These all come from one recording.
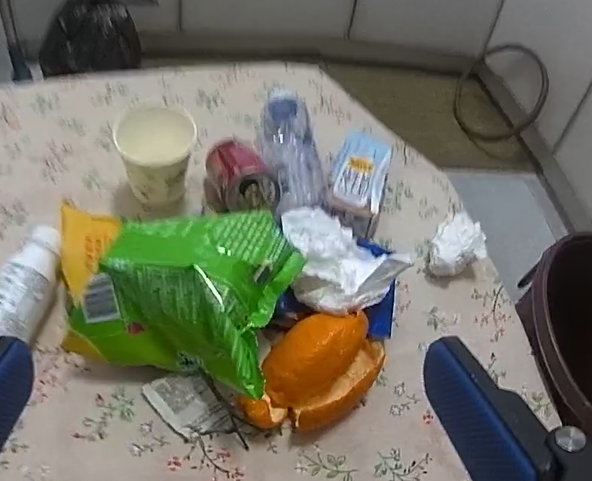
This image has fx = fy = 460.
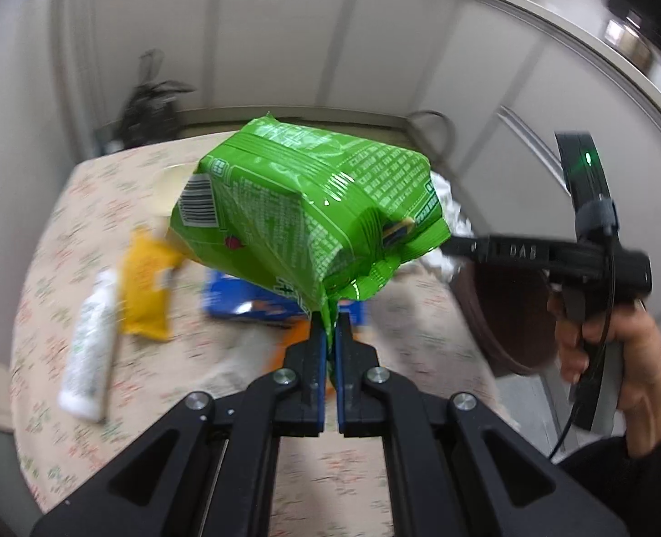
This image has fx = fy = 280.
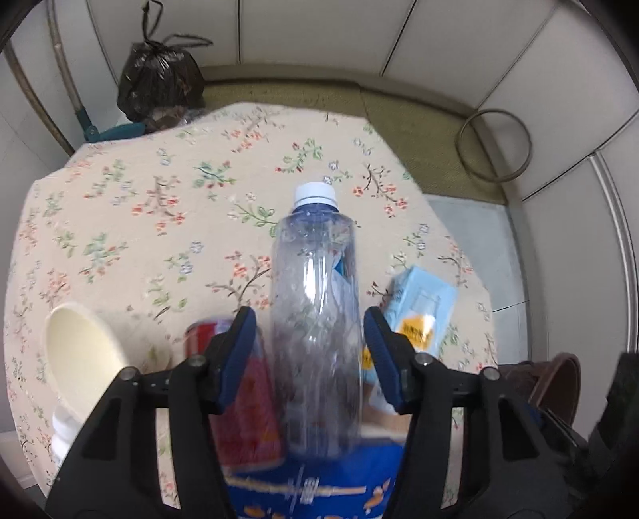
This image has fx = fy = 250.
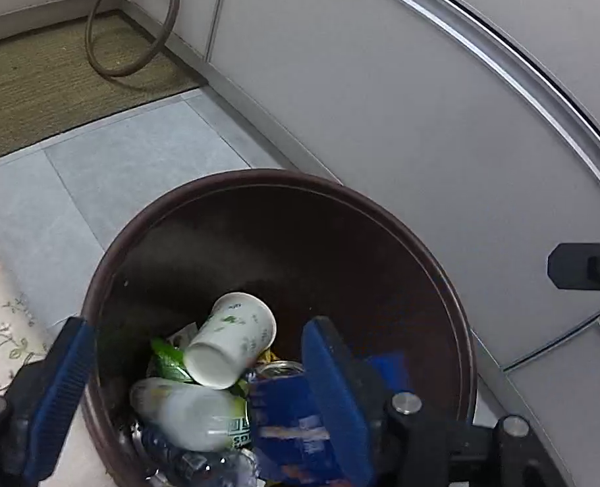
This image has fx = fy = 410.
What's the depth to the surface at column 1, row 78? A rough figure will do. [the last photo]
59cm
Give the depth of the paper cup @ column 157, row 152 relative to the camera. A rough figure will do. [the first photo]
39cm
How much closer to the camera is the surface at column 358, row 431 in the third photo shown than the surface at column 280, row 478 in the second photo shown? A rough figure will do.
10cm
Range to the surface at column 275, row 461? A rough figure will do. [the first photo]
31cm
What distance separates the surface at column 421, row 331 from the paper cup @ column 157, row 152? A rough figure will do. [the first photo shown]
28cm
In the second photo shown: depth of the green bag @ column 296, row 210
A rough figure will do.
10cm
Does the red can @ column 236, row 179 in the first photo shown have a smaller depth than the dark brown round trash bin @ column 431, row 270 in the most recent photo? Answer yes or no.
no
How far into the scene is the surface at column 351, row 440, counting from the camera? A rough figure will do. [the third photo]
11cm
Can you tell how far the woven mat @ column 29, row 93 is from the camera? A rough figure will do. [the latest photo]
60cm
